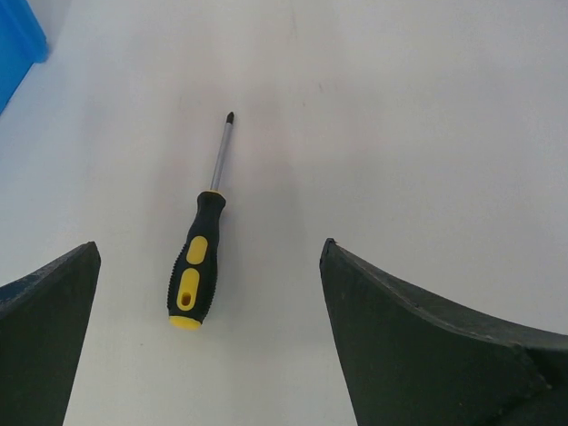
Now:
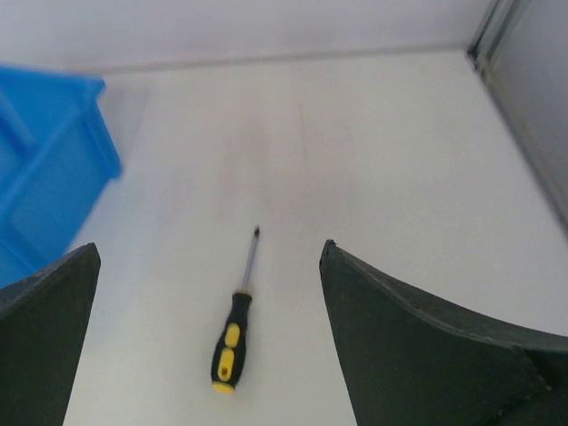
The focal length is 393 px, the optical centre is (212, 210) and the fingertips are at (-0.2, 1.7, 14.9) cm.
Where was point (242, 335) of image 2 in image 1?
[211, 250]
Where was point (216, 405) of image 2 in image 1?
[176, 343]
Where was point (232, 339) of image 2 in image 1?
[196, 256]
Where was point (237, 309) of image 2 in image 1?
[204, 216]
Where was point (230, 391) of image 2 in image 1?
[194, 326]
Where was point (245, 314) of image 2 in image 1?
[216, 222]
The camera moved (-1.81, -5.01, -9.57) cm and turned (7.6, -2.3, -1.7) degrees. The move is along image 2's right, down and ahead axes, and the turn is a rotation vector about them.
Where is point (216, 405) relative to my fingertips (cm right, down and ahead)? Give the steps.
In image 1: (176, 343)
Lens distortion: small
With the camera's turn undone = (176, 343) rotated by (-7.6, 2.3, 1.7) degrees = (185, 403)
Shift in x = 185 - 216 = -31 px
Pixels from centre = 185 - 212 = -27 px
Depth = (focal length * move right - pixels from centre * move ahead) / shift = (393 * (-1.81) - (-27) * (-9.57)) / (-31) = (-711.33 - 258.39) / (-31) = -969.72 / (-31) = 31.3 cm
Right of the camera: about 0.3 cm
Down from the camera: about 15.7 cm
From the fingertips = (right, down, depth) - fingertips = (0.3, 15.7, 31.3) - (-0.2, 1.7, 14.9) = (0.5, 14.0, 16.4) cm
Between the fingers? no
